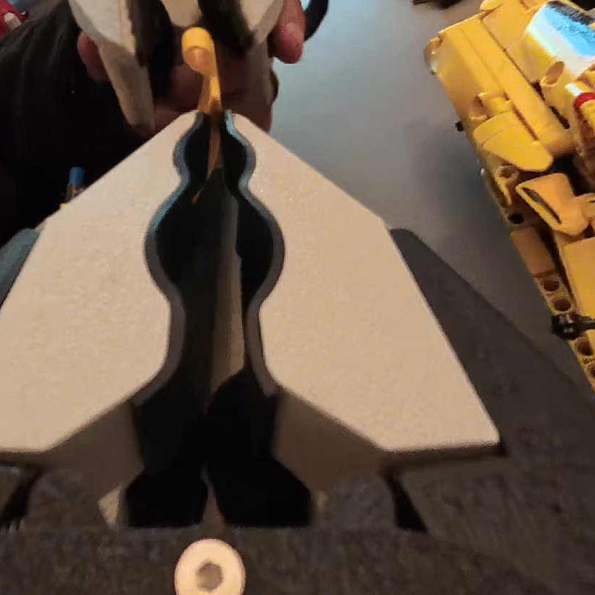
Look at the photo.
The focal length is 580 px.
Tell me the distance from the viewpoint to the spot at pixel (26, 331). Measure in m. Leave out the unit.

0.076

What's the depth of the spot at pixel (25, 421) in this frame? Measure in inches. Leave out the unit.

2.6

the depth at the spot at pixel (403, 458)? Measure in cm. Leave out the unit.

7.0

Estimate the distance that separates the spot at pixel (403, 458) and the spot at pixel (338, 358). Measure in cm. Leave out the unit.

1.4

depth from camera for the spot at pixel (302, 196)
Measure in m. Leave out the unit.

0.103

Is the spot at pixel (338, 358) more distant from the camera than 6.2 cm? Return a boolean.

True

